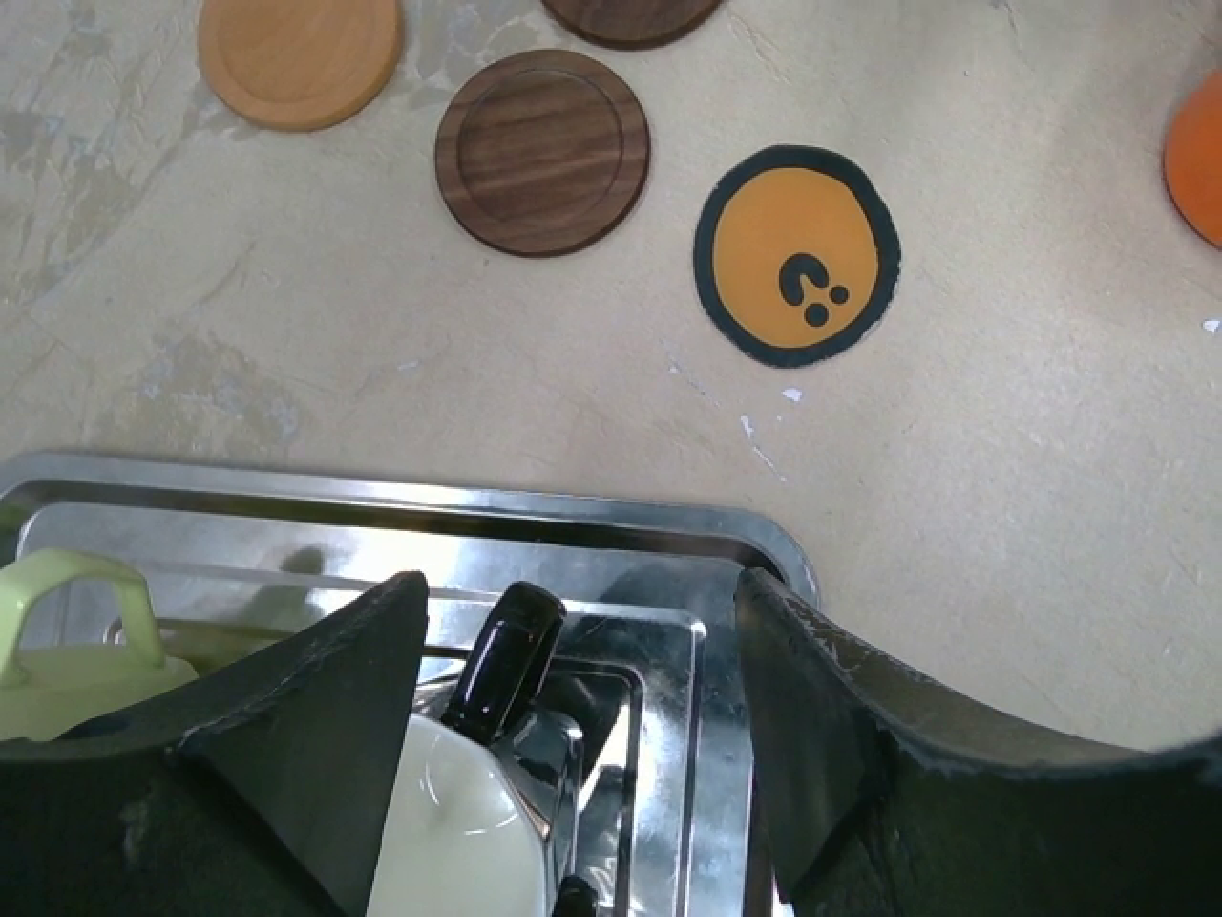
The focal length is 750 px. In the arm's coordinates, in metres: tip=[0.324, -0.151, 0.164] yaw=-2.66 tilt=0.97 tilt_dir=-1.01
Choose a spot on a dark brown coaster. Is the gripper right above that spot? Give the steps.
Dark brown coaster: pixel (669, 27)
Going straight down, the gripper lands at: (638, 579)
Offset right in the image ≈ 0.014 m
Offset up in the image ≈ 0.226 m
Image right, in the arm's axes = (cos(yaw), sin(yaw)) = (cos(-2.66), sin(-2.66)) = (-0.886, -0.463)
Image up, in the arm's axes = (-sin(yaw), cos(yaw)) = (0.463, -0.886)
Move = offset right × image right + offset up × image up = 0.014 × (-0.886, -0.463) + 0.226 × (0.463, -0.886) = (0.092, -0.207) m
Goal = tip + move = (0.324, -0.151) + (0.092, -0.207) = (0.416, -0.358) m
Length of the move = √(0.092² + (-0.207)²) = 0.227 m
Lined up (within 0.02 m)? 0.227 ≥ 0.02, so no
